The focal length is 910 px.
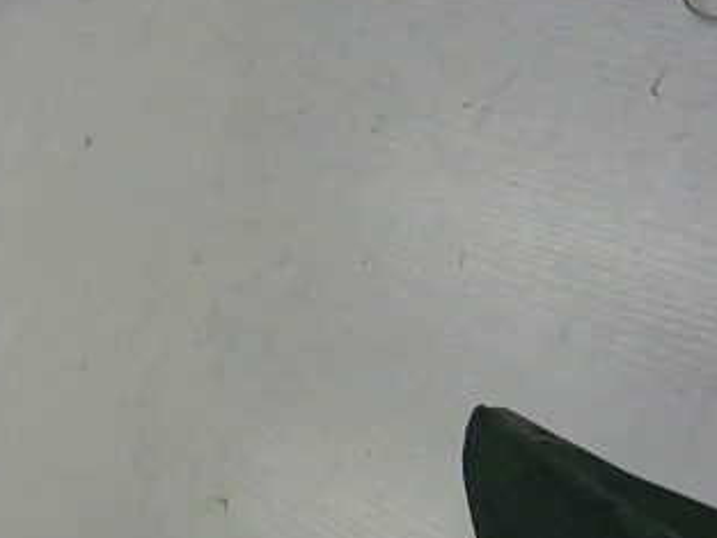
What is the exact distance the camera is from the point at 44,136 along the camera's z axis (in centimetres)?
44.8

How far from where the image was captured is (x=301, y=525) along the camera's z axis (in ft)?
1.14

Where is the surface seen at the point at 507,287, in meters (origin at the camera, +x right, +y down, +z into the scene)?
(0.051, 0.007, 0.331)

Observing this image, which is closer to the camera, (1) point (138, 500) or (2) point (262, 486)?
(2) point (262, 486)

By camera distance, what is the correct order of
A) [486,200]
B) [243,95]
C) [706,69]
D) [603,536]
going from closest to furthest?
1. [603,536]
2. [706,69]
3. [486,200]
4. [243,95]

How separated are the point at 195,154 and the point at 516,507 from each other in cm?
30.4

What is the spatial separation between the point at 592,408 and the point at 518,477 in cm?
19.4

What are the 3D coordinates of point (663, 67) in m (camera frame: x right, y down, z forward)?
(0.100, -0.067, 0.322)

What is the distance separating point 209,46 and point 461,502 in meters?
0.23

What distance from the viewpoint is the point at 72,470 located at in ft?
1.32

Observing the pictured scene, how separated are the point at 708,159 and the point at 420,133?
0.331ft

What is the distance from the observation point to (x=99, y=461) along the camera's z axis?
1.303 ft

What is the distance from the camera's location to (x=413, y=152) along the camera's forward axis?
35.7cm

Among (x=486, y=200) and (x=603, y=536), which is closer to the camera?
(x=603, y=536)

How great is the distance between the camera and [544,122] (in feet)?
1.10

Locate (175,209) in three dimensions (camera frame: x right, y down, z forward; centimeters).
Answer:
(-8.3, -2.7, 40.2)

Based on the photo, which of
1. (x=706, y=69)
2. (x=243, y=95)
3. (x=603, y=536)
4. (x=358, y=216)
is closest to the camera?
(x=603, y=536)

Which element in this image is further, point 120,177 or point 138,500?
point 120,177

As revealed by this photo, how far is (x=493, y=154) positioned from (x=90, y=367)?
20.5 cm

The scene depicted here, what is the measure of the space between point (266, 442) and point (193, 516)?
0.155 feet

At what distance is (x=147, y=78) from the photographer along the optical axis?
1.391 feet

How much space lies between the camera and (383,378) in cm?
34.5

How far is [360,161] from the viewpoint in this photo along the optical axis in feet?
1.20
